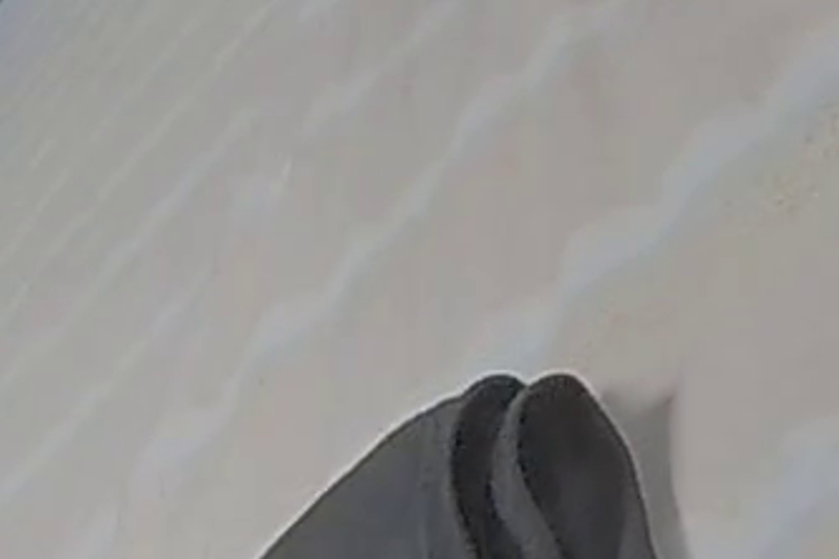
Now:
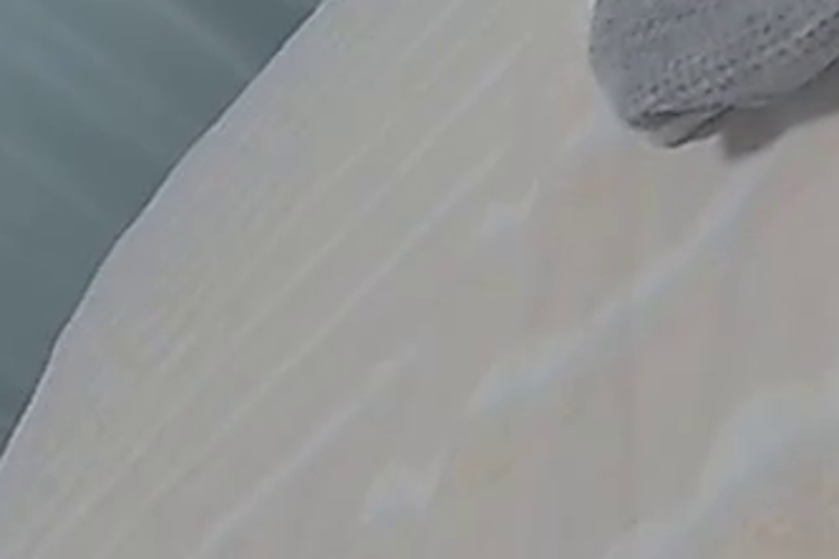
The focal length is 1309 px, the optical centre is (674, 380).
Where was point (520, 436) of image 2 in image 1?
[341, 142]
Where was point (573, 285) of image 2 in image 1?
[372, 41]
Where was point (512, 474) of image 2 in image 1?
[337, 166]
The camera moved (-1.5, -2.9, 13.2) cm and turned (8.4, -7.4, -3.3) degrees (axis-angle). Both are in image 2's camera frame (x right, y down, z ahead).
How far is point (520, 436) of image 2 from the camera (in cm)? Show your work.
In image 1: (341, 142)
Lens distortion: too large to triangulate
Depth: about 26.4 cm
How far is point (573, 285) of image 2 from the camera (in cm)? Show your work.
In image 1: (372, 41)
Lens distortion: too large to triangulate
Depth: about 29.1 cm
